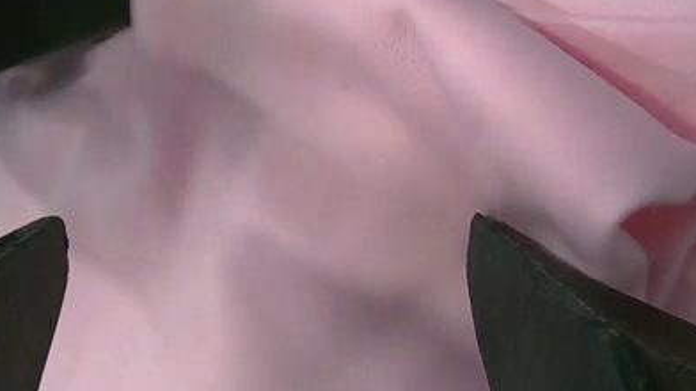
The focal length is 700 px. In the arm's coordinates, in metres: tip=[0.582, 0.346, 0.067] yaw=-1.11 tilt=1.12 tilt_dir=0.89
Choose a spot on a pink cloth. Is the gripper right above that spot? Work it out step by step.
Pink cloth: at (268, 164)
Going straight down, the gripper lands at: (320, 232)
Offset right in the picture ~ -0.016 m
Offset up in the picture ~ 0.016 m
Picture right, in the arm's axes = (cos(yaw), sin(yaw)) = (cos(-1.11), sin(-1.11)) = (0.445, -0.896)
Picture up, in the arm's axes = (-sin(yaw), cos(yaw)) = (0.896, 0.445)
Move = offset right * picture right + offset up * picture up = -0.016 * (0.445, -0.896) + 0.016 * (0.896, 0.445) = (0.007, 0.021) m
Target = tip + move = (0.582, 0.346) + (0.007, 0.021) = (0.589, 0.367) m
Distance to move = sqrt(0.007**2 + 0.021**2) = 0.022 m
Lined up (within 0.02 m)? 0.022 >= 0.02, so no
